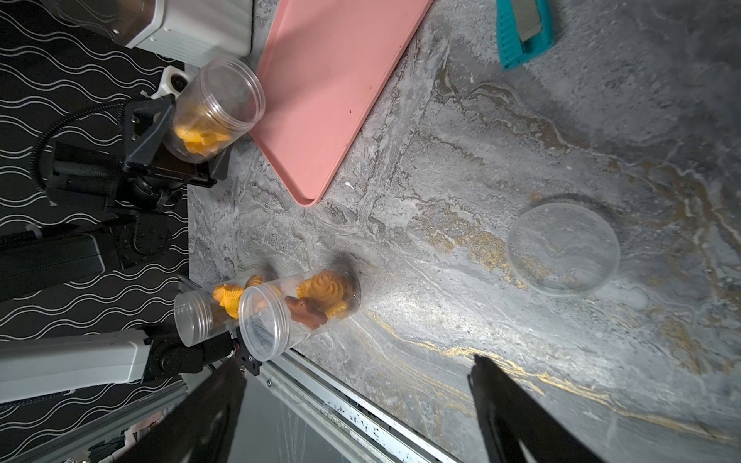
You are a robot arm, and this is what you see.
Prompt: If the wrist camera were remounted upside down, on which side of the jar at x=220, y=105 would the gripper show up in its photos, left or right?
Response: left

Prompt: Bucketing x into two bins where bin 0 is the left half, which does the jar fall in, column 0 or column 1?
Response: column 0

